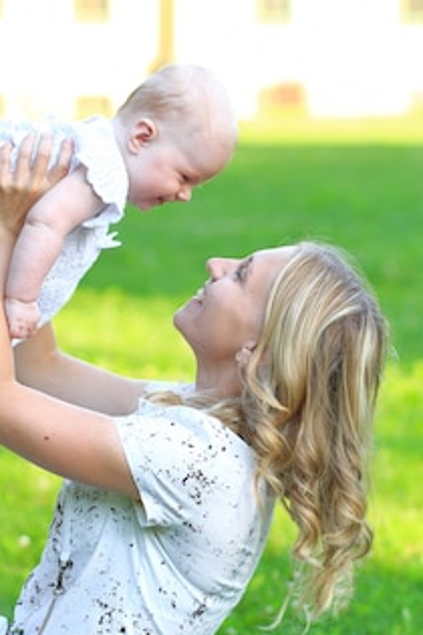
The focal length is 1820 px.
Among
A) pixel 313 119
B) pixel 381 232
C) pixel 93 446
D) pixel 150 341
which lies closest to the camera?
pixel 93 446

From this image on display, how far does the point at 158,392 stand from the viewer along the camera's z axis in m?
3.93

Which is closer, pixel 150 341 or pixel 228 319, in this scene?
pixel 228 319

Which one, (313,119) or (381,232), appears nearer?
(381,232)

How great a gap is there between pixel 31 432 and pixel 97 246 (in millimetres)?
499

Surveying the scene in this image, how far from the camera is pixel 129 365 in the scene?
29.9ft

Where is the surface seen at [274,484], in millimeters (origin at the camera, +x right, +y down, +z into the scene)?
(125, 329, 3638)

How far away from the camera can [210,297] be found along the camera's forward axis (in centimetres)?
363

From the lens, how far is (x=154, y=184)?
3.87m

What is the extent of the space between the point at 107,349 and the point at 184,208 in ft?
26.5

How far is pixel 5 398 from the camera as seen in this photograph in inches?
136

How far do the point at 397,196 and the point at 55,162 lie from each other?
47.3ft

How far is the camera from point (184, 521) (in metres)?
3.59

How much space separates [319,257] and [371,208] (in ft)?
42.9

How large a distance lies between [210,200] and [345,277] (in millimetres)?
14314

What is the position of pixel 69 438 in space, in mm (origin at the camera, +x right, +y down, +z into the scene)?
(-270, 229, 3480)

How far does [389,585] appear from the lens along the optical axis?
5812mm

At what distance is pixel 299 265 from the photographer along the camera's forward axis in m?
3.58

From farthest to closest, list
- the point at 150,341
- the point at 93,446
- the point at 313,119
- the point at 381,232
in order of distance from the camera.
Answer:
the point at 313,119 > the point at 381,232 > the point at 150,341 > the point at 93,446

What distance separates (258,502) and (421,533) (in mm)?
2804

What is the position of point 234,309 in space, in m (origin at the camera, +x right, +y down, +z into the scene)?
(0.05, -0.02, 3.63)

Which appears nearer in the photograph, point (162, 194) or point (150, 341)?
point (162, 194)

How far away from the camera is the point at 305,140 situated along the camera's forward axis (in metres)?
27.7
